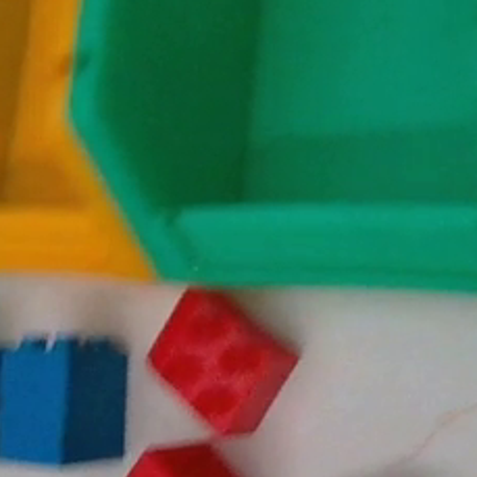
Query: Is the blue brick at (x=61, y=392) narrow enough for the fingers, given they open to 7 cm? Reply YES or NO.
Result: YES.
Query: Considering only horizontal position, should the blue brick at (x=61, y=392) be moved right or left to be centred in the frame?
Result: Right.
